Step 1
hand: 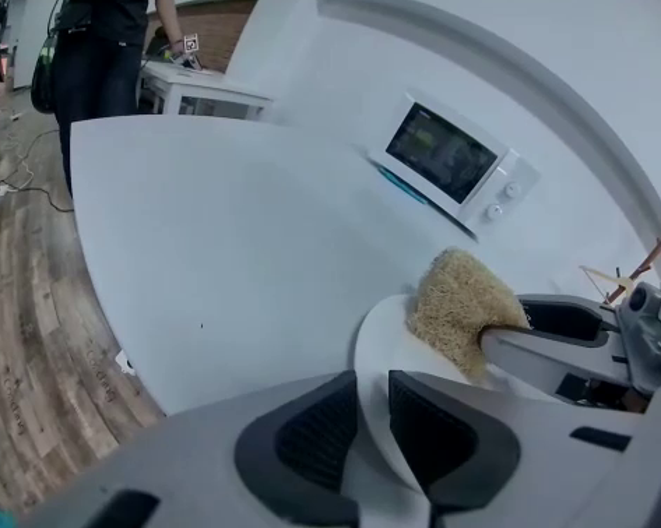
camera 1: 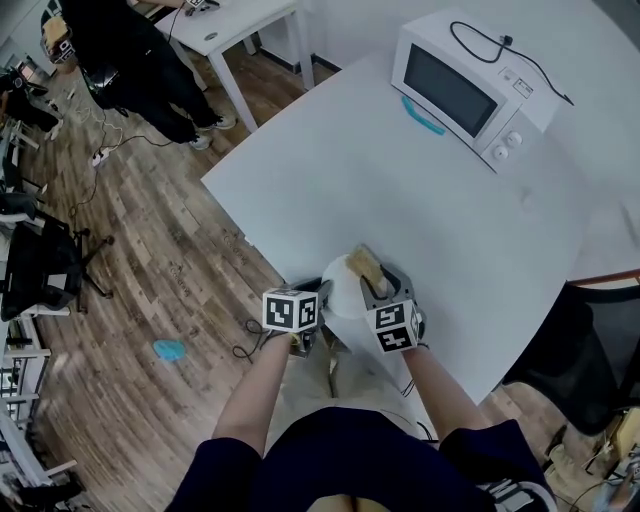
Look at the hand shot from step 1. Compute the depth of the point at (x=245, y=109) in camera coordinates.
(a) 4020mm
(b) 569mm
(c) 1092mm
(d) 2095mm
(c)

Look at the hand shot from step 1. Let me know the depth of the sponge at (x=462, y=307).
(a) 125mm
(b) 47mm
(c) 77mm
(a)

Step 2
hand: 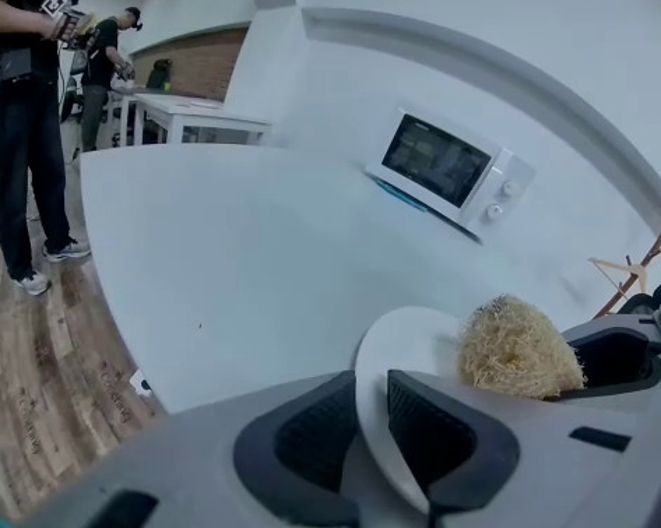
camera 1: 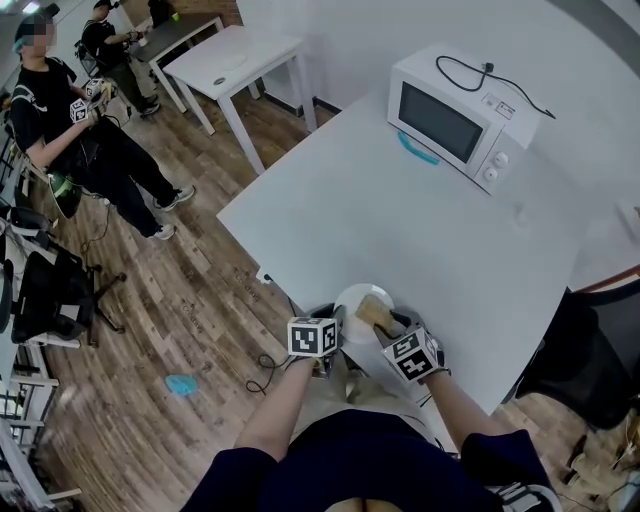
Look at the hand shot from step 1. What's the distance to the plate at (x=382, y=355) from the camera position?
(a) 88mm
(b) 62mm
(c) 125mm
(c)

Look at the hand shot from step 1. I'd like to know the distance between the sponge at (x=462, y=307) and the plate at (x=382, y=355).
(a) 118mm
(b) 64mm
(b)

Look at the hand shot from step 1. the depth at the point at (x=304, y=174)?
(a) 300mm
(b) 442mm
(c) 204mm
(a)

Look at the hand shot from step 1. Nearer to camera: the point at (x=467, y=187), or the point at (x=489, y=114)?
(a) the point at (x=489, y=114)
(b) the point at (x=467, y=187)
(b)

